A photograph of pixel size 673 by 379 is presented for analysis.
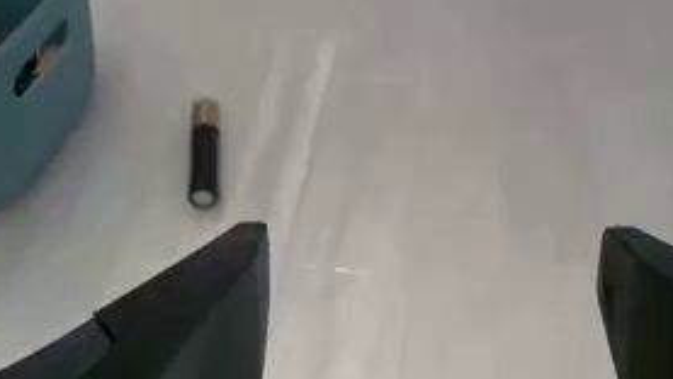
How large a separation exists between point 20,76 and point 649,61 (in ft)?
0.74

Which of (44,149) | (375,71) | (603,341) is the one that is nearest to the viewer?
(603,341)

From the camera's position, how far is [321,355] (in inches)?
8.74

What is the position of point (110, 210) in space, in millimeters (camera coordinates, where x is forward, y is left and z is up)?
(257, 73, -6)

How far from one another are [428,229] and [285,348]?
59mm

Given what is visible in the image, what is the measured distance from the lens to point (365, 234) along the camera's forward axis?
24.9 centimetres

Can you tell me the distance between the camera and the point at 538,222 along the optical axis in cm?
25.0

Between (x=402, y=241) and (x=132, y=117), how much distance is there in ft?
0.36

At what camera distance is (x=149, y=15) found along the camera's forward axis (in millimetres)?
324

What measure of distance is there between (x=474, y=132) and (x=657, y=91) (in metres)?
0.07

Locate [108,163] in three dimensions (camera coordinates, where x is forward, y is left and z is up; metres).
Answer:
(0.271, 0.078, 0.009)

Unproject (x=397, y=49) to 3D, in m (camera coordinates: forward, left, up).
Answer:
(0.306, -0.024, 0.055)

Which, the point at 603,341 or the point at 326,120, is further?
the point at 326,120

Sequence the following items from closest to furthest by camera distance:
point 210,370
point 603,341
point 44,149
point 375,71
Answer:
point 210,370, point 603,341, point 44,149, point 375,71

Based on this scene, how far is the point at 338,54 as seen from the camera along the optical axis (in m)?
0.30

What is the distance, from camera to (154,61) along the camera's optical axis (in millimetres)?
305

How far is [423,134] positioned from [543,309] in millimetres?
77

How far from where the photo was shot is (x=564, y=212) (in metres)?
0.25

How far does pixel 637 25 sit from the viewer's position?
31.3 cm

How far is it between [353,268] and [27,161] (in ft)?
0.36

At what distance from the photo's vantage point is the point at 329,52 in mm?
306

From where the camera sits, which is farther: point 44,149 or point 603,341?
point 44,149
